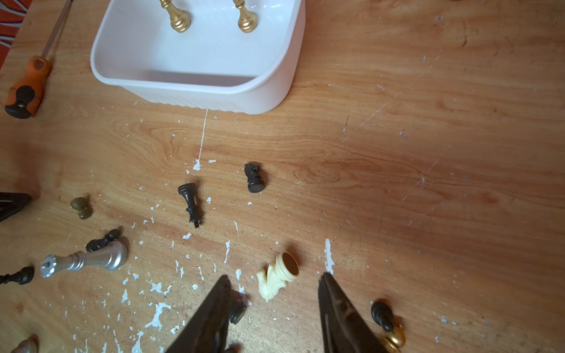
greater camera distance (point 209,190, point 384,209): Point 209,190
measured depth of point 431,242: 6.5 in
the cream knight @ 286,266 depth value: 6.7 in
